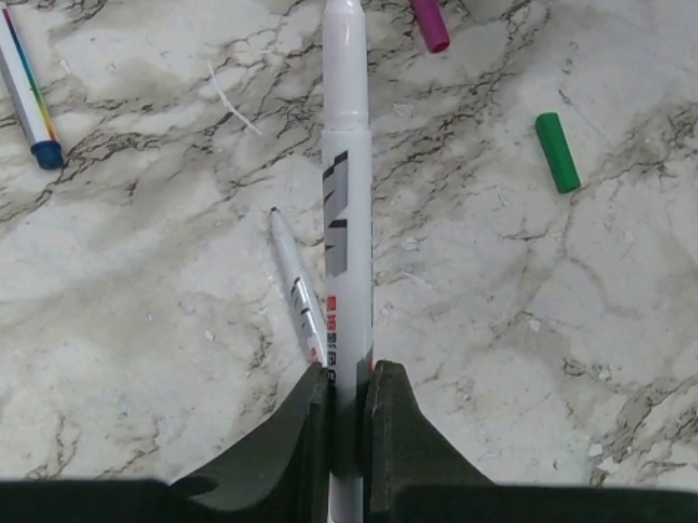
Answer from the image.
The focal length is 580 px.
Question: Camera-to-spot at [623, 73] range? [millimetres]
Answer: 338 millimeters.

Question: Which of the white pen seen at [345, 207] and the magenta pen cap seen at [425, 9] is the camera farther from?
Answer: The magenta pen cap.

Question: What is the depth separation between the spot at [104, 412] and the spot at [581, 424], the farther of the two? [millimetres]
Answer: 55 millimeters.

